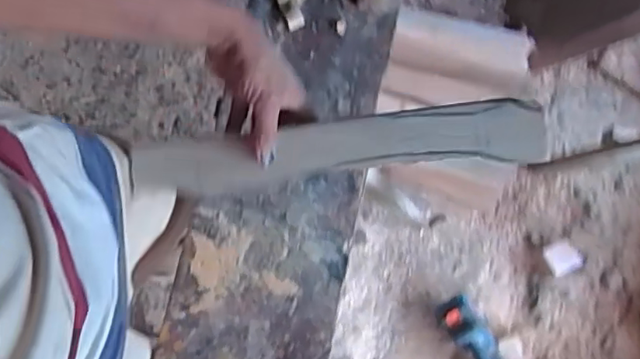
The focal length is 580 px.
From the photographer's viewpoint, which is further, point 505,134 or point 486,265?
point 486,265

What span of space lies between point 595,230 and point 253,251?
40.40 inches

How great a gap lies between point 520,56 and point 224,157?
983 millimetres

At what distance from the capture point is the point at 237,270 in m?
0.73

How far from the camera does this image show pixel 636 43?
4.670 ft

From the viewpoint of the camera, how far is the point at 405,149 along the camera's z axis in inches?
22.80

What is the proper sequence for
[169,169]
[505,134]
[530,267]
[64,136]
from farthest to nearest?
[530,267], [169,169], [505,134], [64,136]

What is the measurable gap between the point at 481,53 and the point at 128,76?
88.8 cm

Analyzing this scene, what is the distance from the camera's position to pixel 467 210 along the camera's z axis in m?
1.40

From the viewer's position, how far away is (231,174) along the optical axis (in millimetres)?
609

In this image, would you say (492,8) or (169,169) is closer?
(169,169)

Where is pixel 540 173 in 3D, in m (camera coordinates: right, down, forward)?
(0.528, -0.015, 1.396)

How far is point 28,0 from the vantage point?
41.5 centimetres

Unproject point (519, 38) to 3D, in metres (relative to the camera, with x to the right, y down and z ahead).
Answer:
(0.469, -0.333, 1.371)

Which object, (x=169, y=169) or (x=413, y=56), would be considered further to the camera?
(x=413, y=56)

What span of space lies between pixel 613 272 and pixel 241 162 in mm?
1172

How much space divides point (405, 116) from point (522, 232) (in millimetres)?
966

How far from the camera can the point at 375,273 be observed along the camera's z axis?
4.583 feet

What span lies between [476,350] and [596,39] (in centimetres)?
76.1

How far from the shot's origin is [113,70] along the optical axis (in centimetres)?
146.9

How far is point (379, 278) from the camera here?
139.3 centimetres

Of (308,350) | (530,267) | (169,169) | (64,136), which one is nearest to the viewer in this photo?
(64,136)

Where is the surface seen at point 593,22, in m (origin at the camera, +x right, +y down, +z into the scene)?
(0.631, -0.365, 1.352)
